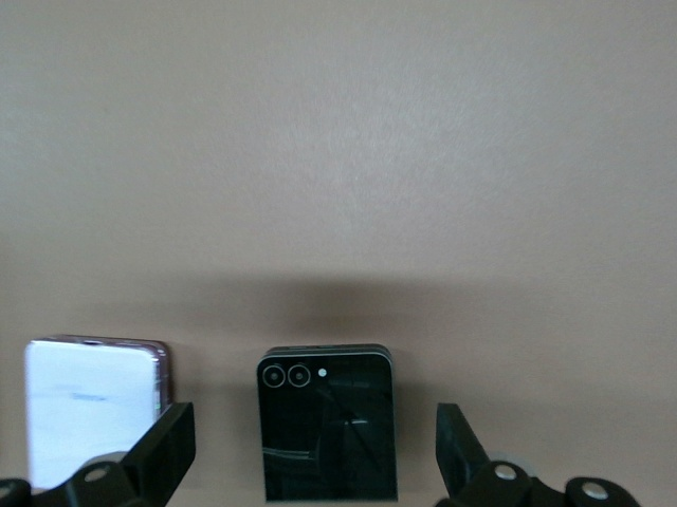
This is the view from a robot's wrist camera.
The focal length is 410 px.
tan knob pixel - Not found
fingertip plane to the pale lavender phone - 2.1 in
